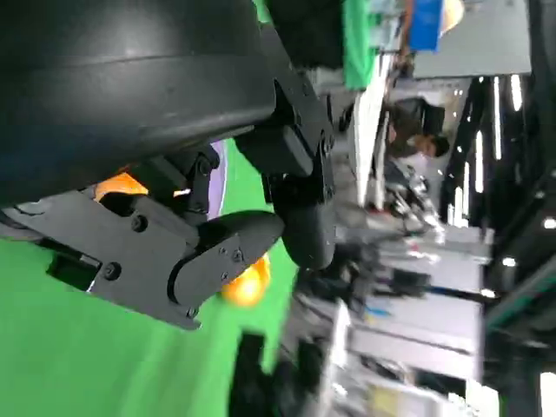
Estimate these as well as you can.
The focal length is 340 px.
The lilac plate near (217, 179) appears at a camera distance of 0.38 m.
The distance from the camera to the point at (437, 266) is 3.01 m.
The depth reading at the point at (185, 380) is 0.40 m.
